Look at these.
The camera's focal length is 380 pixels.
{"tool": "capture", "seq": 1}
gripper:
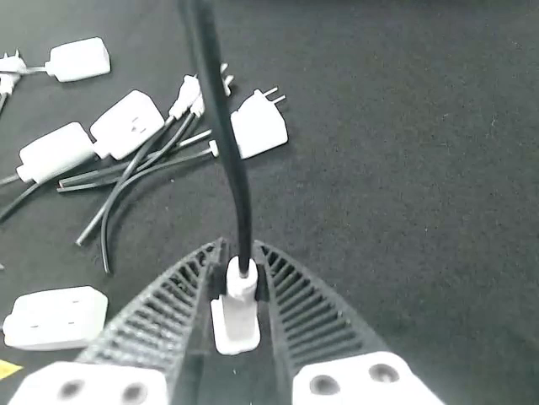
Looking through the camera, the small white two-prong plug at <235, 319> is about 13.2 cm away.
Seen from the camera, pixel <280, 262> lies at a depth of 12.0 cm.
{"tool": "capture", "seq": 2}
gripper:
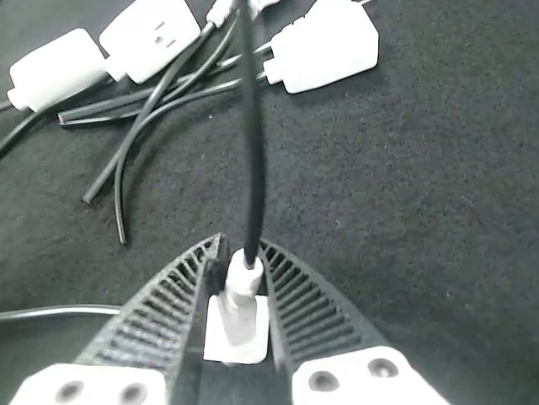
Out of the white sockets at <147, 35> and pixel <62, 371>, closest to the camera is pixel <62, 371>.
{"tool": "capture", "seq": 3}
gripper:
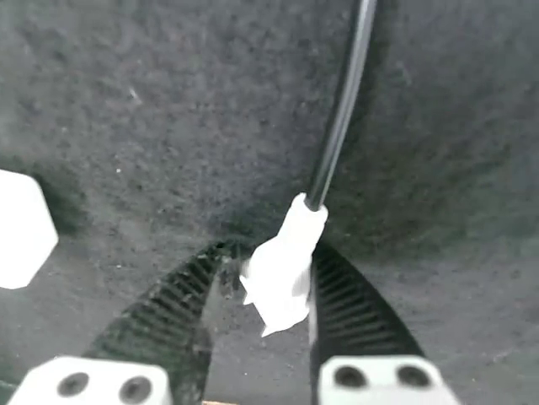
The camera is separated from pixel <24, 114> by 8.9 cm.
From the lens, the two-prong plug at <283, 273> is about 10.2 cm away.
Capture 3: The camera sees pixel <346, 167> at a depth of 8.8 cm.
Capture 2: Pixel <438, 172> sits 16.6 cm from the camera.
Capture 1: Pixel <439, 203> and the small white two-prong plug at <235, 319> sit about 16.1 cm from each other.
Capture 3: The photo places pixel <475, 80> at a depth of 7.0 cm.
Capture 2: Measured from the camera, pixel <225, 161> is 18.6 cm away.
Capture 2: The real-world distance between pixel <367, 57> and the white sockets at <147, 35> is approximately 11.0 cm.
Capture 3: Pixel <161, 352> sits 8.5 cm from the camera.
